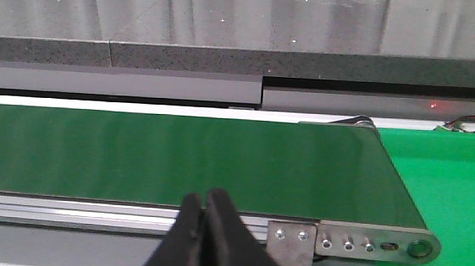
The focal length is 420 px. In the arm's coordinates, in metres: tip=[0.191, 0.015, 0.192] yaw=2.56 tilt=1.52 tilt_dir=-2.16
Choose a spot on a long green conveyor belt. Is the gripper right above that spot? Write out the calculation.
Long green conveyor belt: at (154, 158)
Where the gripper would land: below the image
Gap right in the image ≈ -0.042 m
Gap up in the image ≈ 0.222 m
Image right, in the arm's axes = (cos(yaw), sin(yaw)) = (cos(2.56), sin(2.56)) = (-0.836, 0.549)
Image up, in the arm's axes = (-sin(yaw), cos(yaw)) = (-0.549, -0.836)
Move = gap right * image right + gap up * image up = -0.042 * (-0.836, 0.549) + 0.222 * (-0.549, -0.836) = (-0.087, -0.209) m
Goal = tip + move = (0.191, 0.015) + (-0.087, -0.209) = (0.104, -0.194) m
Distance to move = sqrt((-0.087)^2 + (-0.209)^2) = 0.226 m
Lined up (within 0.02 m)? 0.226 >= 0.02, so no
